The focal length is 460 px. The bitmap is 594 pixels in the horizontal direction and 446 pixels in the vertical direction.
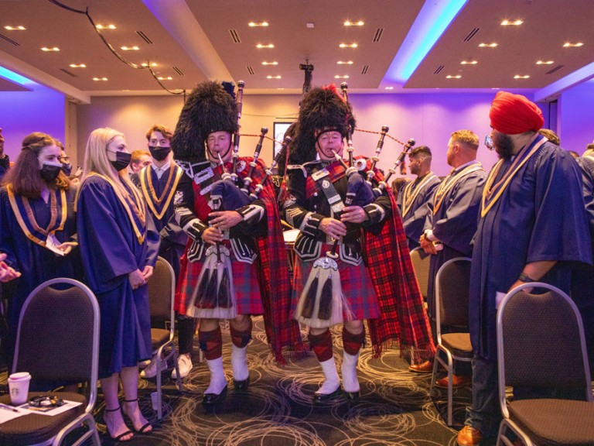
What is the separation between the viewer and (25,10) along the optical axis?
618 centimetres

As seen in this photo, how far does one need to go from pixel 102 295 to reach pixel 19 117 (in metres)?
10.7

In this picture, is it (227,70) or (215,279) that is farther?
(227,70)

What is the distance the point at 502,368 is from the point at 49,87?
10791 millimetres

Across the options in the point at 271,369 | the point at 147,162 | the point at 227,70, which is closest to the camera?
the point at 271,369

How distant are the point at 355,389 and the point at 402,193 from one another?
259 cm

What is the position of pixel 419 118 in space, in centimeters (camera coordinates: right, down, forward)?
(299, -253, 1121)

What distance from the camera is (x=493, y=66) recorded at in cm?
888

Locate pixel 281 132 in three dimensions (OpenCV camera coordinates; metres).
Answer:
(-0.38, -2.19, 11.11)

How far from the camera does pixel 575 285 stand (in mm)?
2750

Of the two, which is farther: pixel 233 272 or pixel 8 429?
pixel 233 272

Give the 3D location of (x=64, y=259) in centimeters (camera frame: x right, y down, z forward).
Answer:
(-126, 20, 250)

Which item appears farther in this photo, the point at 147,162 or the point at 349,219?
the point at 147,162

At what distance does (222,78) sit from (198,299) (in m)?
9.08

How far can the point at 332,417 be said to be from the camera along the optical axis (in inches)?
105

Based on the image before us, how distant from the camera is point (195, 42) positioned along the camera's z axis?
28.2ft

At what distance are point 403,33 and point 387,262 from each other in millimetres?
5567

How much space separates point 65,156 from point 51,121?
8997 millimetres

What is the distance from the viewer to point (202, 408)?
2803 mm

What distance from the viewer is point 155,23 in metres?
6.74

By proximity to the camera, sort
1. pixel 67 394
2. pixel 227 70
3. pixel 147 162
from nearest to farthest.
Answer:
1. pixel 67 394
2. pixel 147 162
3. pixel 227 70

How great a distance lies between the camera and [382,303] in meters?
2.88

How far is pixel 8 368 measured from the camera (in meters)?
2.26
